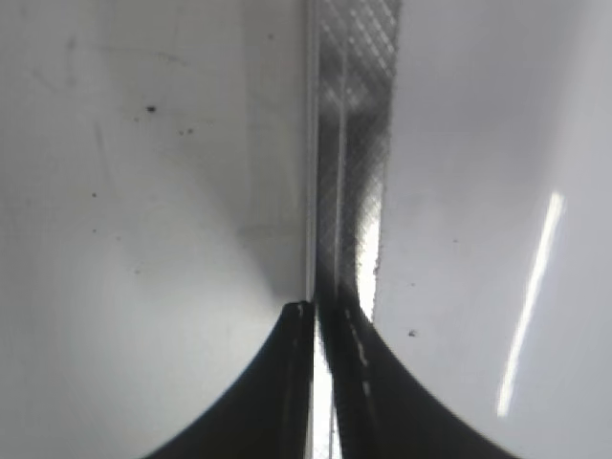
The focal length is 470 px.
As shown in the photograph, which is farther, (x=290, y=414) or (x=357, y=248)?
(x=357, y=248)

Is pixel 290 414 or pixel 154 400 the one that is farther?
pixel 154 400

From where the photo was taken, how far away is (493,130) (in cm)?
11.2

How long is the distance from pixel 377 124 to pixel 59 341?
0.100 m

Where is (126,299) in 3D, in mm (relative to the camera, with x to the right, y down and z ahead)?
(-47, 23, 125)

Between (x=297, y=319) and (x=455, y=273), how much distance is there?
1.92 inches

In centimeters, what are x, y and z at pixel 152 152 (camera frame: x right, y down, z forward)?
(-3.5, -1.4, 10.7)

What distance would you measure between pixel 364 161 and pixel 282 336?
0.044 m

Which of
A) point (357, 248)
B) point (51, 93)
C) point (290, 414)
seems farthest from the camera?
point (357, 248)

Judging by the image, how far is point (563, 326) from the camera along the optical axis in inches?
5.55

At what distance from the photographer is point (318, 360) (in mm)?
134

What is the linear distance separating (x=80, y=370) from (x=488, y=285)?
0.379ft

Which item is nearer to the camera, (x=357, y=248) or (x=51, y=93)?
(x=51, y=93)

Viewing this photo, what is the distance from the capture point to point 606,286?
0.447 ft

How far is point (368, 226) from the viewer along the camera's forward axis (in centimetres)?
11.8

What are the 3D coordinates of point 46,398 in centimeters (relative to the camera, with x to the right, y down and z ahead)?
(-7.3, 5.2, 13.3)

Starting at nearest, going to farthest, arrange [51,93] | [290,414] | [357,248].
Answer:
[290,414] → [51,93] → [357,248]

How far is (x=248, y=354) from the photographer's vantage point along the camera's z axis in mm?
137

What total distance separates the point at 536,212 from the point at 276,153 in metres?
0.069

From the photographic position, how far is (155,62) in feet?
0.325

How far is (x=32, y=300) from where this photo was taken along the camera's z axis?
0.393ft

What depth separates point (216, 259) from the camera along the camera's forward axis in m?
0.123

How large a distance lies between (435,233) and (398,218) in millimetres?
11
